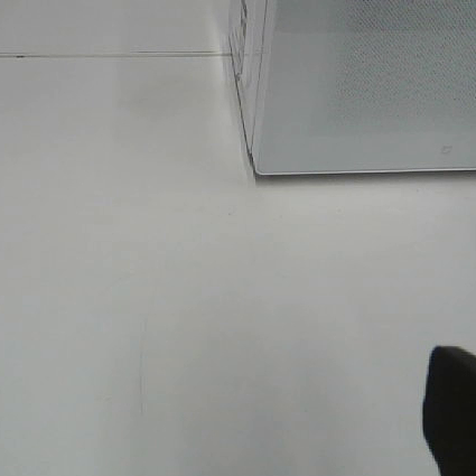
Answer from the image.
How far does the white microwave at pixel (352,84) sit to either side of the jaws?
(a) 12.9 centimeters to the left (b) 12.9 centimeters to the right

b

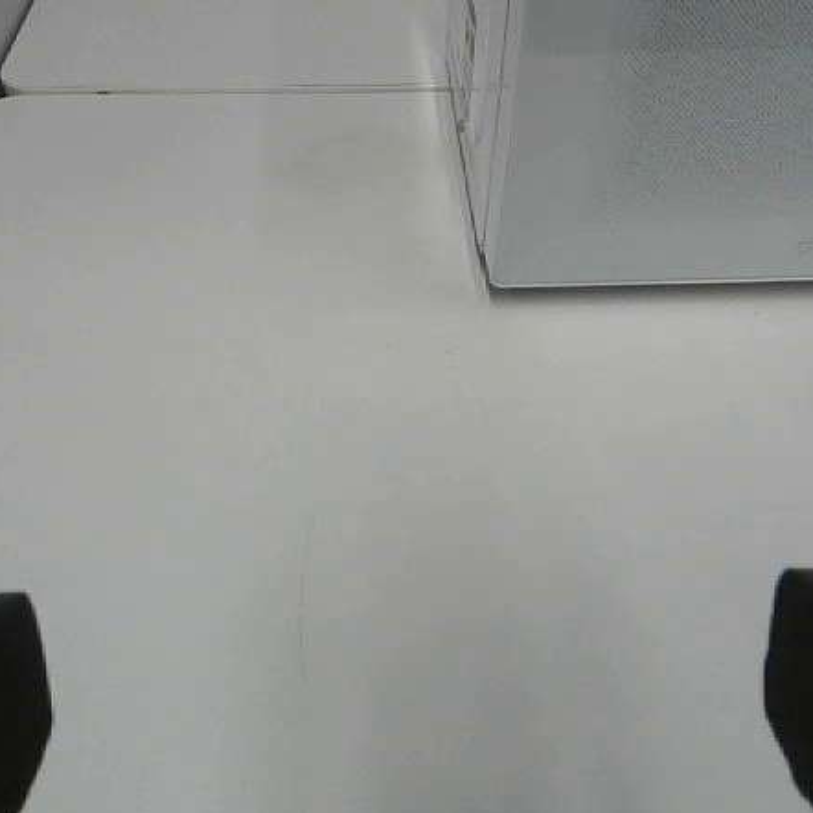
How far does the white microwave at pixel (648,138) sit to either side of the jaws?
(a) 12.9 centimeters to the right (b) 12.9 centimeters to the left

a

